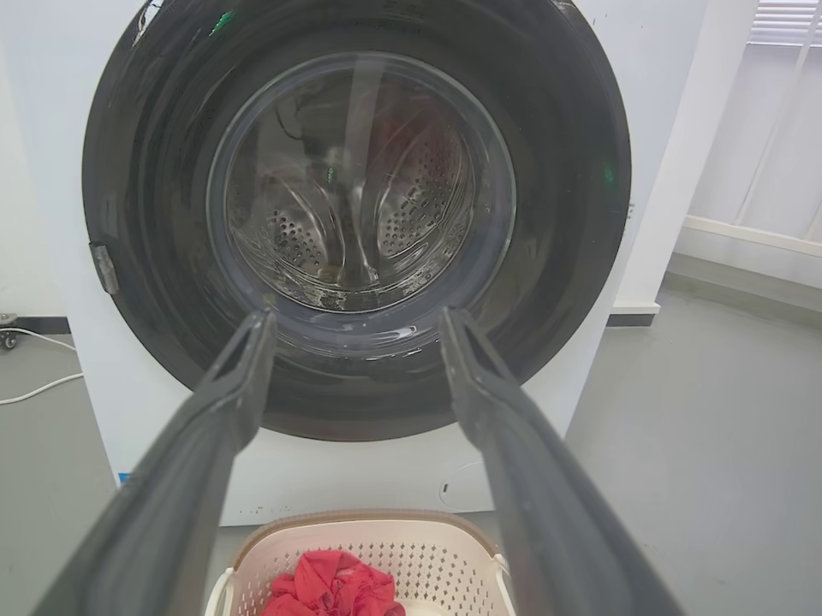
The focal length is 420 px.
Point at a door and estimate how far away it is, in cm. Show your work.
Pixel: (163, 170)
Edges: (86, 220), (623, 220)
Apparent span = 623 − 86 = 537 px
Actual span ≈ 49.1 cm
Distance from the camera = focal length × actual span ÷ apparent span = 420 × 49.1 ÷ 537 = 38.4 cm
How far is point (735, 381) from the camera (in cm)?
103.5
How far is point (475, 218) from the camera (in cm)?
45.8
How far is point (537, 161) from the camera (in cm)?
38.4
